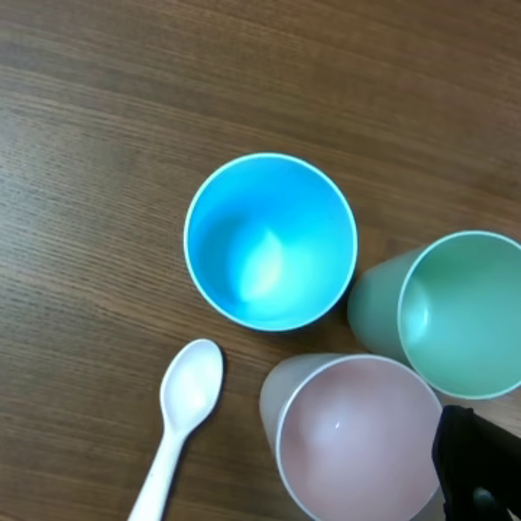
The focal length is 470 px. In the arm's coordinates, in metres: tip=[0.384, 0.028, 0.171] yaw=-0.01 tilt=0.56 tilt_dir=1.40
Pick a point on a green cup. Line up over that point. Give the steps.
Green cup: at (453, 303)
Where the gripper would land: (179, 350)
Gap right in the image: about 0.160 m
Gap up in the image: about 0.029 m
Image right, in the arm's axes = (cos(yaw), sin(yaw)) = (cos(-0.01), sin(-0.01)) = (1.000, -0.010)
Image up, in the arm's axes = (-sin(yaw), cos(yaw)) = (0.010, 1.000)
Move = gap right * image right + gap up * image up = 0.160 * (1.000, -0.010) + 0.029 * (0.010, 1.000) = (0.160, 0.027) m
Target = tip + move = (0.384, 0.028) + (0.160, 0.027) = (0.544, 0.055) m
Distance to move = sqrt(0.160^2 + 0.027^2) = 0.162 m
Already lined up (within 0.02 m)? 0.162 >= 0.02, so no
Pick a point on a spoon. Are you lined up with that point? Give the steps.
Spoon: at (190, 388)
Where the gripper would land: (179, 350)
Gap right in the image: about 0.007 m
Gap up in the image: about -0.021 m
Image right, in the arm's axes = (cos(yaw), sin(yaw)) = (cos(-0.01), sin(-0.01)) = (1.000, -0.010)
Image up, in the arm's axes = (-sin(yaw), cos(yaw)) = (0.010, 1.000)
Move = gap right * image right + gap up * image up = 0.007 * (1.000, -0.010) + (-0.021) * (0.010, 1.000) = (0.007, -0.021) m
Target = tip + move = (0.384, 0.028) + (0.007, -0.021) = (0.391, 0.007) m
Distance to move = sqrt(0.007^2 + (-0.021)^2) = 0.022 m
Lined up (within 0.02 m)? 0.022 >= 0.02, so no
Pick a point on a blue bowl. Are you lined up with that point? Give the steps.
Blue bowl: at (271, 225)
Where the gripper would land: (179, 350)
Gap right in the image: about 0.054 m
Gap up in the image: about 0.074 m
Image right, in the arm's axes = (cos(yaw), sin(yaw)) = (cos(-0.01), sin(-0.01)) = (1.000, -0.010)
Image up, in the arm's axes = (-sin(yaw), cos(yaw)) = (0.010, 1.000)
Move = gap right * image right + gap up * image up = 0.054 * (1.000, -0.010) + 0.074 * (0.010, 1.000) = (0.055, 0.073) m
Target = tip + move = (0.384, 0.028) + (0.055, 0.073) = (0.439, 0.101) m
Distance to move = sqrt(0.055^2 + 0.073^2) = 0.091 m
Lined up (within 0.02 m)? 0.091 >= 0.02, so no
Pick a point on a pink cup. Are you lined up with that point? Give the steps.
Pink cup: at (350, 407)
Where the gripper would land: (179, 350)
Gap right in the image: about 0.093 m
Gap up in the image: about -0.029 m
Image right, in the arm's axes = (cos(yaw), sin(yaw)) = (cos(-0.01), sin(-0.01)) = (1.000, -0.010)
Image up, in the arm's axes = (-sin(yaw), cos(yaw)) = (0.010, 1.000)
Move = gap right * image right + gap up * image up = 0.093 * (1.000, -0.010) + (-0.029) * (0.010, 1.000) = (0.093, -0.030) m
Target = tip + move = (0.384, 0.028) + (0.093, -0.030) = (0.477, -0.002) m
Distance to move = sqrt(0.093^2 + (-0.030)^2) = 0.098 m
Lined up (within 0.02 m)? 0.098 >= 0.02, so no
